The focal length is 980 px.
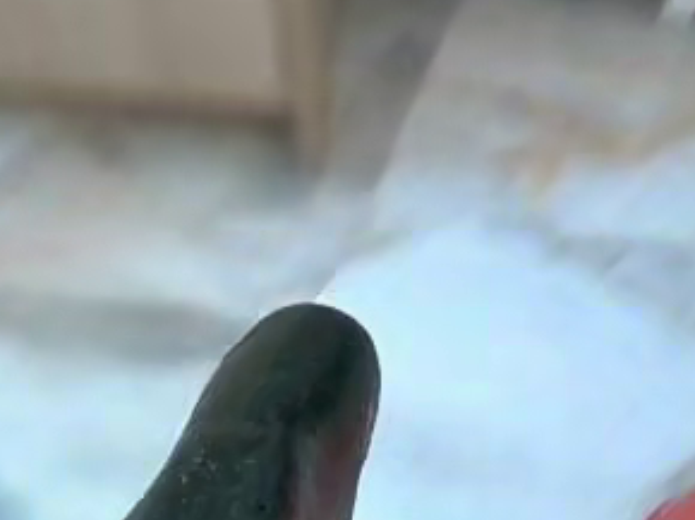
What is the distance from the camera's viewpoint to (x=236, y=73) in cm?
83.7

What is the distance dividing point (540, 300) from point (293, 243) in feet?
0.74

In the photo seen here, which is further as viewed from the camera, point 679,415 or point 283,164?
point 283,164

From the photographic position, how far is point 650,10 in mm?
1065

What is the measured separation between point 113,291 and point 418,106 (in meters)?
0.34

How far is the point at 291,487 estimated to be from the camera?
70mm

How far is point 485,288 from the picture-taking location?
864mm

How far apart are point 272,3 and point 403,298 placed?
0.871 feet

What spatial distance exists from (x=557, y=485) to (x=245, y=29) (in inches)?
17.27

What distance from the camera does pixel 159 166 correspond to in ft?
3.09

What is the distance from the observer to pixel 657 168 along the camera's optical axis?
94.1 centimetres

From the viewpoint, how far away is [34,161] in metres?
0.95

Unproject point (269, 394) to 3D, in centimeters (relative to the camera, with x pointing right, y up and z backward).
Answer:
(-0.6, -1.1, -8.3)

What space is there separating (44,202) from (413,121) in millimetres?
347

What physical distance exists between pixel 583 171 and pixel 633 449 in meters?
0.29

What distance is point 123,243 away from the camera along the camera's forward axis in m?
0.90

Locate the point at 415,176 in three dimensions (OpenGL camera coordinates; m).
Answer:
(0.066, 0.078, -0.934)

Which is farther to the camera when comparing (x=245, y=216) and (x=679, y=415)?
(x=245, y=216)

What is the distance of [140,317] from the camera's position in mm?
857

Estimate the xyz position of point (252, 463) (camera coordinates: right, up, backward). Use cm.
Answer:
(-0.7, -1.5, -7.1)

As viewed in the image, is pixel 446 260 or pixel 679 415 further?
pixel 446 260
